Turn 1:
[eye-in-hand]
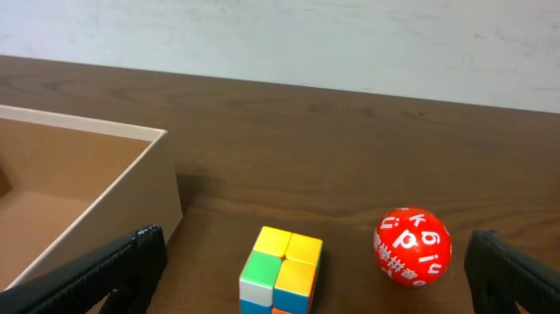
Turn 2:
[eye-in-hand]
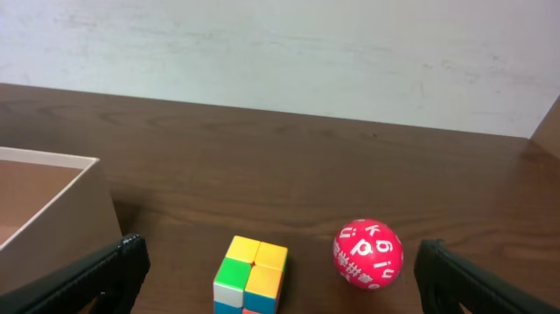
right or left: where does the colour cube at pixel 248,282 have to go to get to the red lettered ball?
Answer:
right
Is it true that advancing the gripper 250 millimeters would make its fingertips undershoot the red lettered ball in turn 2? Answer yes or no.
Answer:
no
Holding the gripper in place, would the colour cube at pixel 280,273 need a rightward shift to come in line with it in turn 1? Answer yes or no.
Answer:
yes
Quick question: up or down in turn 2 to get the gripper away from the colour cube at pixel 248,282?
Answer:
up
